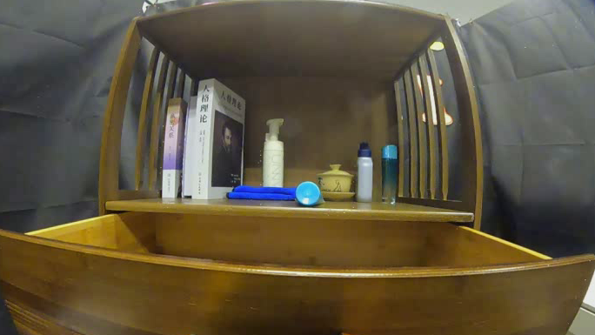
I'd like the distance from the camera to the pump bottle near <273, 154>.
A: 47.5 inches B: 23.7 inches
B
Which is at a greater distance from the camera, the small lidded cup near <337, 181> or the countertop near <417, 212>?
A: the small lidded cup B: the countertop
A
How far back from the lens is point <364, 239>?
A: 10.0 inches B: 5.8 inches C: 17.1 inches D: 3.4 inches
C
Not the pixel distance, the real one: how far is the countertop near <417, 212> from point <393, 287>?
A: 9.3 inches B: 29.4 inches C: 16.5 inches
A
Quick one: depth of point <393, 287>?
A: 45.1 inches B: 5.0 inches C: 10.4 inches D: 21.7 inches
B
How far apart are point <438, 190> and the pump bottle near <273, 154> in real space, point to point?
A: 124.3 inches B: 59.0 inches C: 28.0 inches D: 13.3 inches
D
